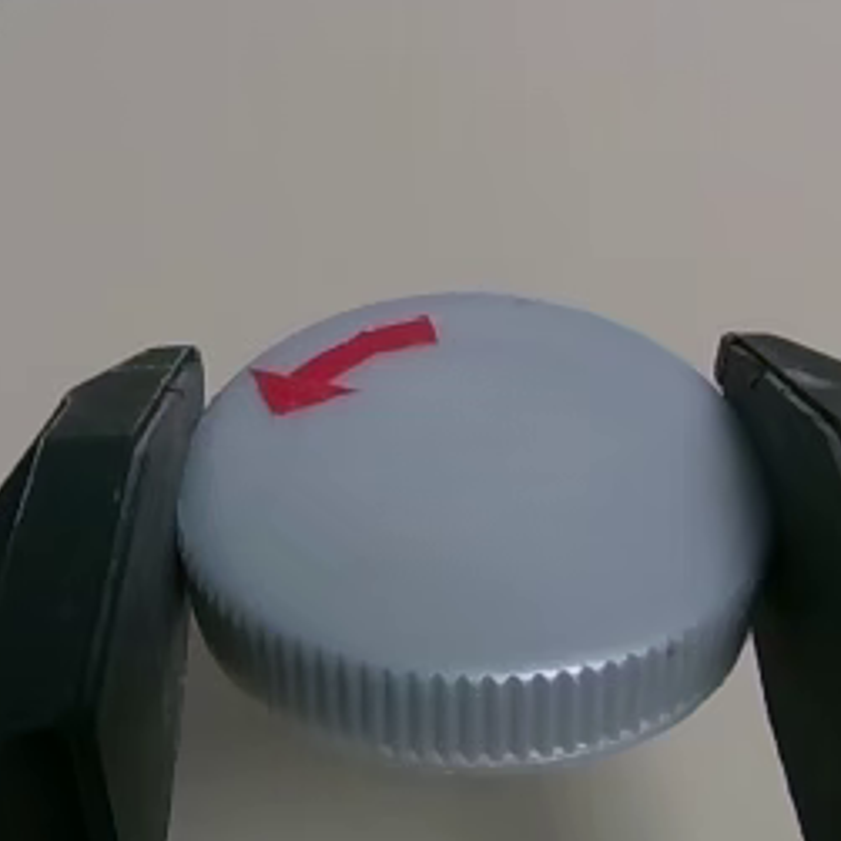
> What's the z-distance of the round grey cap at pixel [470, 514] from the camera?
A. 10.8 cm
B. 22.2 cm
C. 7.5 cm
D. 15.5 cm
A
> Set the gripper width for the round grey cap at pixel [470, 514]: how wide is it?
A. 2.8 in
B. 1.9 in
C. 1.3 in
B
